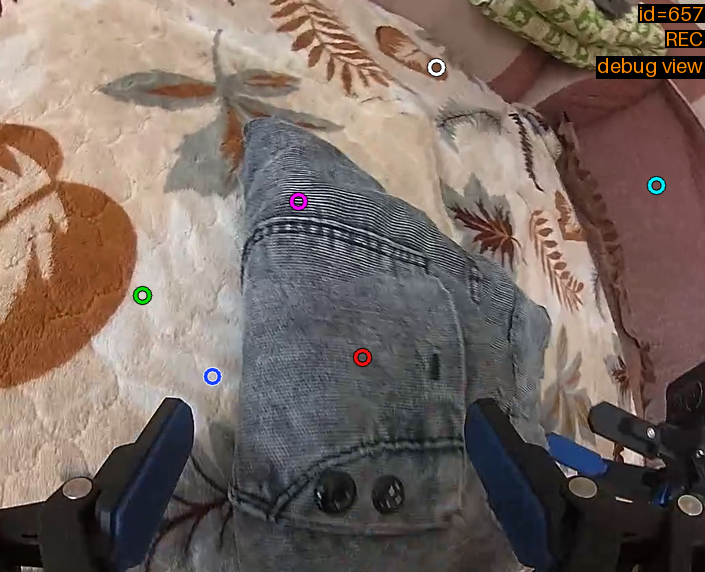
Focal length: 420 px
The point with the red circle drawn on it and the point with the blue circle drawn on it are six centimetres apart.
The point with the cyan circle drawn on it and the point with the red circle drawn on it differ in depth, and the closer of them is the point with the red circle drawn on it.
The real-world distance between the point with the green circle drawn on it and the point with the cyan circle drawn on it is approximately eighty-seven centimetres.
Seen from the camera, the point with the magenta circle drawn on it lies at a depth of sixteen centimetres.
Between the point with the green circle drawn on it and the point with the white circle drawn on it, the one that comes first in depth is the point with the green circle drawn on it.
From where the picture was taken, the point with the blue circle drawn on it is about fifteen centimetres away.
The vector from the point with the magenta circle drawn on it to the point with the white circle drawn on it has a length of forty-five centimetres.
